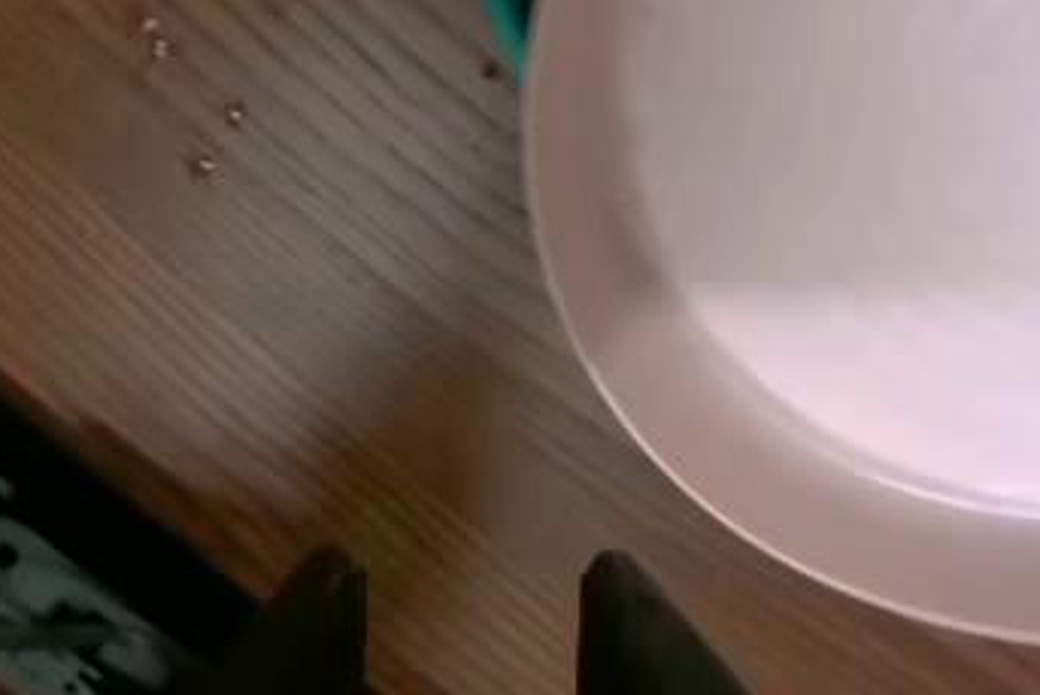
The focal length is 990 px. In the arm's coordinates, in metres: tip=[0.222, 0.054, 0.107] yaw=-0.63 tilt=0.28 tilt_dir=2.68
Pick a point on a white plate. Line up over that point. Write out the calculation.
White plate: at (983, 113)
Going straight down, the gripper lands at: (604, 220)
Gap right in the image ≈ 0.057 m
Gap up in the image ≈ 0.020 m
Image right, in the arm's axes = (cos(yaw), sin(yaw)) = (cos(-0.63), sin(-0.63)) = (0.808, -0.589)
Image up, in the arm's axes = (-sin(yaw), cos(yaw)) = (0.589, 0.808)
Move = gap right · image right + gap up · image up = 0.057 · (0.808, -0.589) + 0.020 · (0.589, 0.808) = (0.058, -0.017) m
New position = tip + move = (0.222, 0.054) + (0.058, -0.017) = (0.280, 0.037) m
Length of the move = √(0.058² + (-0.017)²) = 0.060 m
Lined up before the move (within 0.02 m)? 0.060 ≥ 0.02, so no
